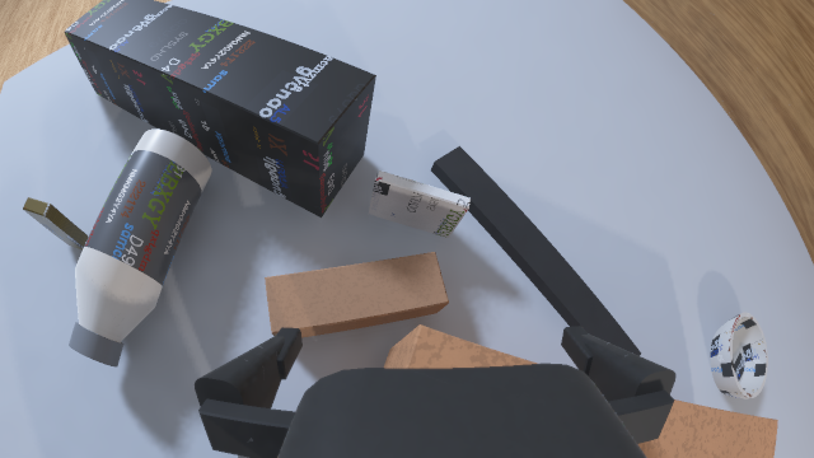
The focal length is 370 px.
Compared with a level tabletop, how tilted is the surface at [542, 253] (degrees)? 0°.
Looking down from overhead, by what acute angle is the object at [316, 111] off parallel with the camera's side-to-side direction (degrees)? 25°.
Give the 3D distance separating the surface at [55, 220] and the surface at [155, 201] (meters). 0.07 m.
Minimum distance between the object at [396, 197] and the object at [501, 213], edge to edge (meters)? 0.02 m.
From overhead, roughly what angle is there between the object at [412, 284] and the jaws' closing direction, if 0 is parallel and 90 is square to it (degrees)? 14°.
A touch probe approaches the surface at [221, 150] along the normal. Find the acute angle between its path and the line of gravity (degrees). 90°.
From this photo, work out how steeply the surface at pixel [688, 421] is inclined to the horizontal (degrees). 0°.
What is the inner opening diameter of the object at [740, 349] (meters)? 0.07 m.
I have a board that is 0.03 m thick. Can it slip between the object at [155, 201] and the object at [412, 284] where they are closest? Yes.
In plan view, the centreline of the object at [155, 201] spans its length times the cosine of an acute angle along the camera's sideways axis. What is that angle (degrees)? 79°.
